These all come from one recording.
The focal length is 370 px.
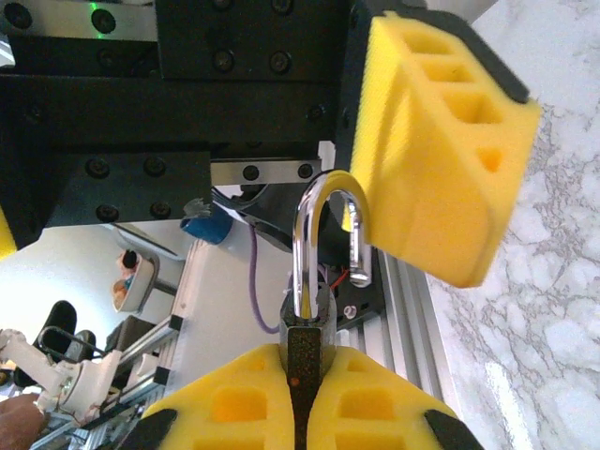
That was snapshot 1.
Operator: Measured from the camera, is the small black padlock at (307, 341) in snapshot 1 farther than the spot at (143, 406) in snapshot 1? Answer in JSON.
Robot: {"value": false}
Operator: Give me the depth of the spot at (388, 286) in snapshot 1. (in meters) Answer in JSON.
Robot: {"value_m": 0.367}
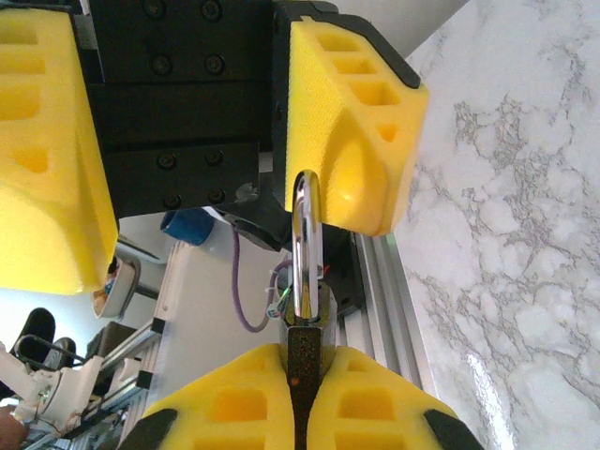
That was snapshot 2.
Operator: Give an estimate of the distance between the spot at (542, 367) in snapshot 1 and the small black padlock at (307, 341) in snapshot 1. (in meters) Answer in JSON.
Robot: {"value_m": 0.230}
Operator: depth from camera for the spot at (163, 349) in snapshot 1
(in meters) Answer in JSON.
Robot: {"value_m": 0.779}
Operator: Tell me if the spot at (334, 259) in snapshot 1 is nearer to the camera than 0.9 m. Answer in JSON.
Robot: {"value": true}
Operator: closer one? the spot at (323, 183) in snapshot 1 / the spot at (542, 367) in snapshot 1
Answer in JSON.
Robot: {"value": "spot at (323, 183) in snapshot 1"}
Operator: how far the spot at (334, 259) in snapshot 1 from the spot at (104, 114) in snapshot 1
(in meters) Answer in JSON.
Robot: {"value_m": 0.320}
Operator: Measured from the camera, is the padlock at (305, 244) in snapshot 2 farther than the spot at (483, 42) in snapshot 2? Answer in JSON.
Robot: {"value": false}
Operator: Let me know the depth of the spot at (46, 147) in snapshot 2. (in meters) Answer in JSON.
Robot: {"value_m": 0.056}
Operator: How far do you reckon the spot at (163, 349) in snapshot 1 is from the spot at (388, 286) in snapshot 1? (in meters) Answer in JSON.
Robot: {"value_m": 0.593}
